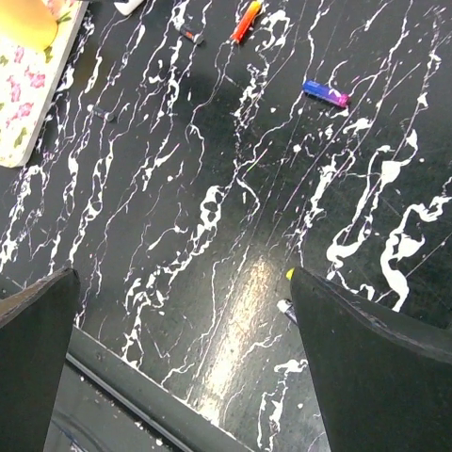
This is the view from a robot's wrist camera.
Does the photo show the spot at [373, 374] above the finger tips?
no

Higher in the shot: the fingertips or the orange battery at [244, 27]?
the orange battery at [244, 27]

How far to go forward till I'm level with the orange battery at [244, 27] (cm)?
32.5cm

